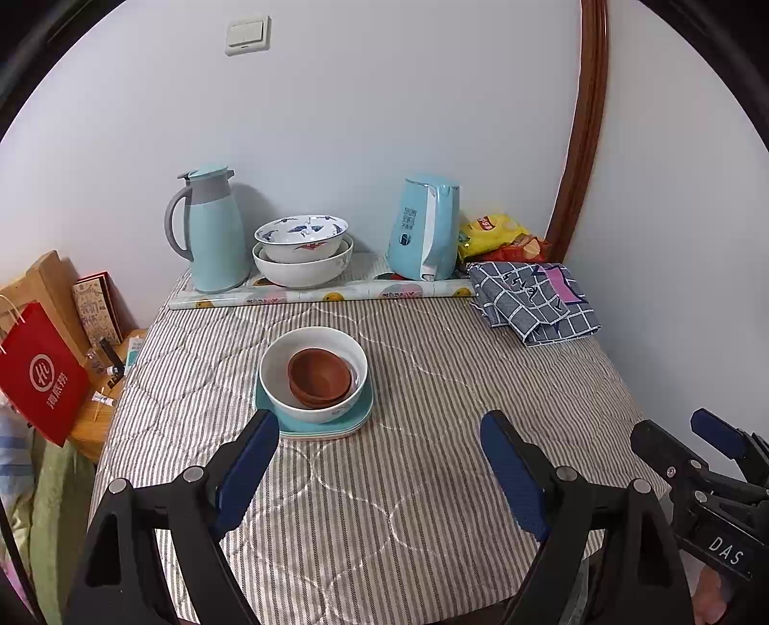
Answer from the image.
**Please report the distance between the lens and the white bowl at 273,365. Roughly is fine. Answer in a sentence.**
The camera sees the white bowl at 273,365 at a depth of 33 cm.

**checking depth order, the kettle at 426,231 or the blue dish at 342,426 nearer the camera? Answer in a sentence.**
Of the blue dish at 342,426 and the kettle at 426,231, the one nearer the lens is the blue dish.

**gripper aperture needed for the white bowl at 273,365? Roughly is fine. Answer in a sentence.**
The width across the white bowl at 273,365 works out to 12 cm.

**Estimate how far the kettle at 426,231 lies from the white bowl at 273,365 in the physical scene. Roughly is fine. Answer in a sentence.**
The Euclidean distance from the white bowl at 273,365 to the kettle at 426,231 measures 36 cm.

